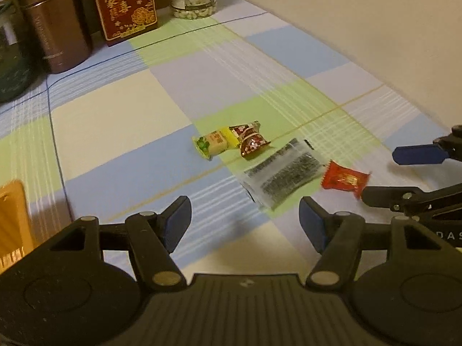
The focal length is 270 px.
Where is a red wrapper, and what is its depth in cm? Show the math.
Location: (340, 178)
Endpoints: (341, 190), (349, 168)
Span in the image = sqrt((349 - 341)^2 + (190 - 168)^2) = 23 px
Physical span: about 2.3 cm
Depth = focal length * physical span / span in the image = 270 * 2.3 / 23 = 27.0 cm
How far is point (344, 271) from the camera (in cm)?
6.2
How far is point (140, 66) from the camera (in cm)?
39.4
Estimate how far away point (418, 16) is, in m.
0.294
